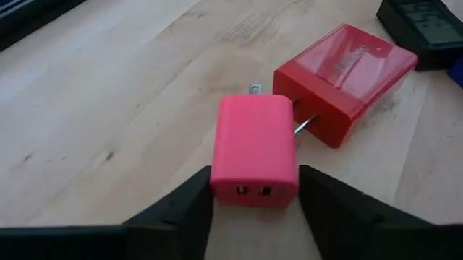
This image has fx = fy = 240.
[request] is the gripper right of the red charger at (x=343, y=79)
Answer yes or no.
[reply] No
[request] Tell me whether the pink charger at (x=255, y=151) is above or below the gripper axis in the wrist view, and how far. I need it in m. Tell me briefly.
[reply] Approximately 0.018 m up.
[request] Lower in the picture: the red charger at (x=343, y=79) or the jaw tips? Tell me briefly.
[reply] The jaw tips are lower in the picture.
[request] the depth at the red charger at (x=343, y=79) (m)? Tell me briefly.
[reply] Somewhere near 0.111 m.
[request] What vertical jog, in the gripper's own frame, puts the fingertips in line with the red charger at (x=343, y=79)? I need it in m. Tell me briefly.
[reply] The gripper should go 0.041 m up.
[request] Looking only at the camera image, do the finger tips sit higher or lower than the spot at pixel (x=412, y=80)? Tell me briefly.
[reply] In the camera image, the finger tips appear lower than the spot at pixel (x=412, y=80).
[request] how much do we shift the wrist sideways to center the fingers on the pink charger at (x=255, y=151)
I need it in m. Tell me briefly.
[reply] From here, 0.002 m to the left.
